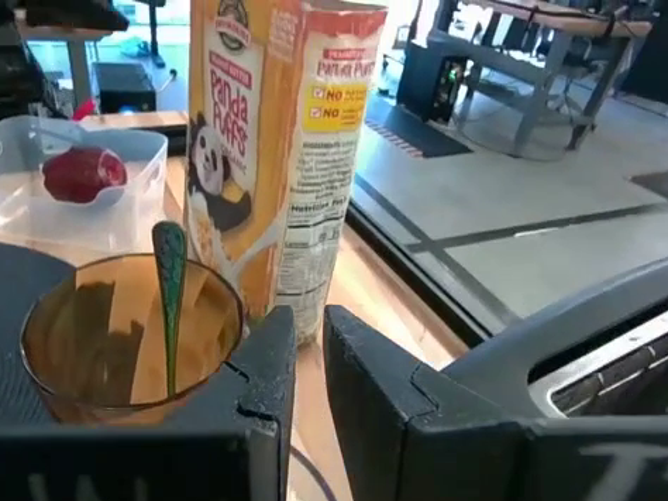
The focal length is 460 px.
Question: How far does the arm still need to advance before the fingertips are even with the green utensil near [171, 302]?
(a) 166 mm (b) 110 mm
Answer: b

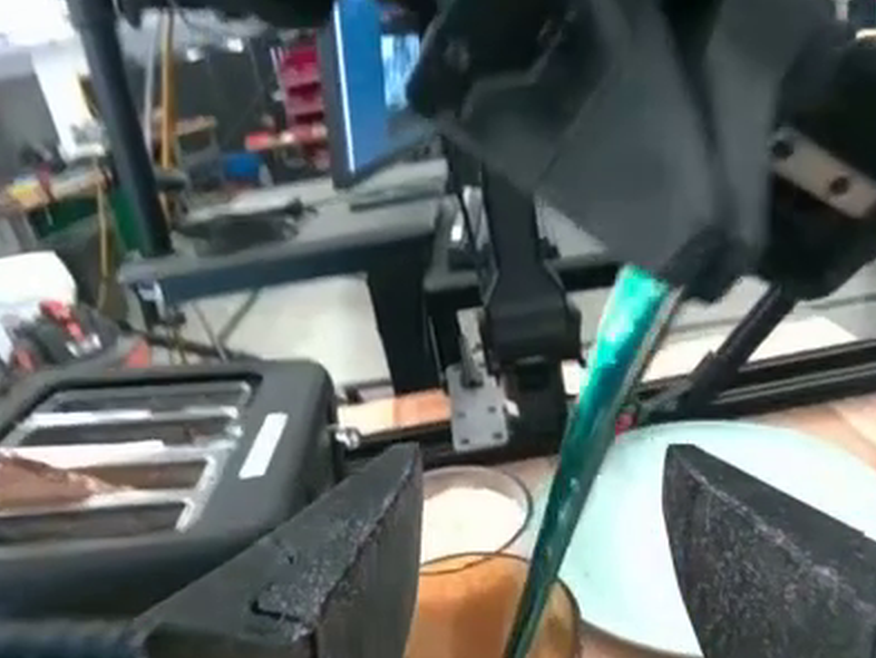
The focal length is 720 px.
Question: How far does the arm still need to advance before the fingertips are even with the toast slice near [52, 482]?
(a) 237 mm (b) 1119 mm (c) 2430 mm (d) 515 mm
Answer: a

